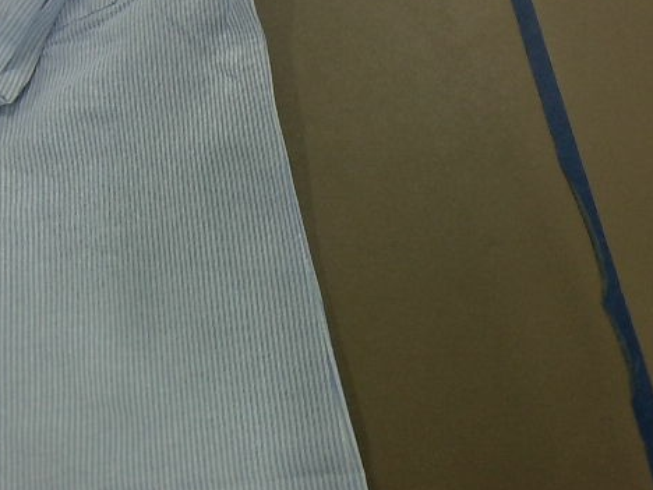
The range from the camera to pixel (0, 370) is 0.291 meters.
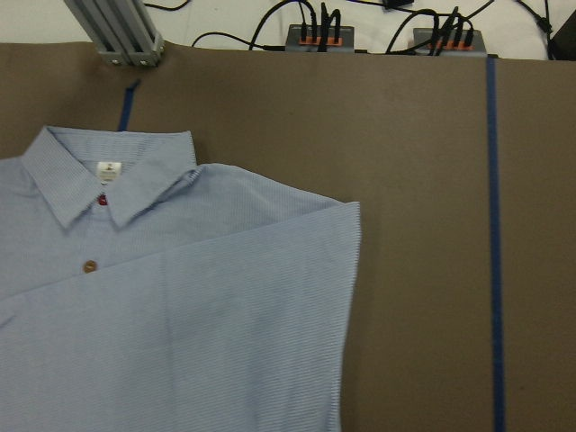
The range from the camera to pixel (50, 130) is 0.461 meters.
